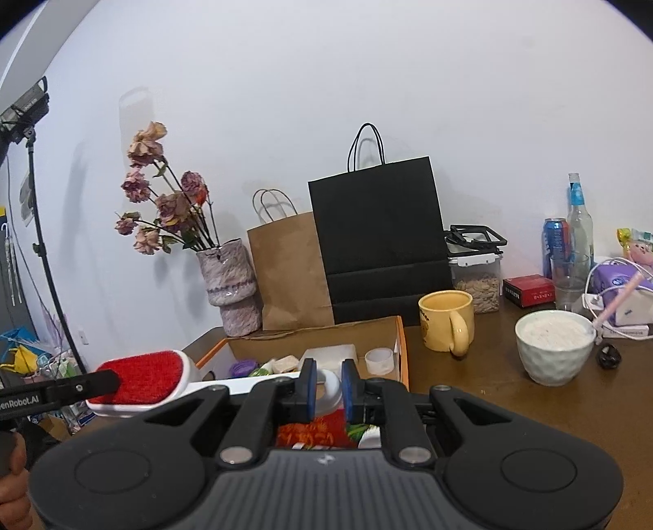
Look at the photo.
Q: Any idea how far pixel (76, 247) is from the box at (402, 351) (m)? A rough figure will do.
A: 1.53 m
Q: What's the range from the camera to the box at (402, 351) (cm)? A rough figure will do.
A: 36 cm
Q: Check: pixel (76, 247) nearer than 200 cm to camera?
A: yes
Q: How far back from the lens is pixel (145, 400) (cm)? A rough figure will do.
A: 17 cm
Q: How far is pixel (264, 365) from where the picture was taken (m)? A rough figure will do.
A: 0.50 m
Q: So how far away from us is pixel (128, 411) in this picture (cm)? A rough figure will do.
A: 17 cm
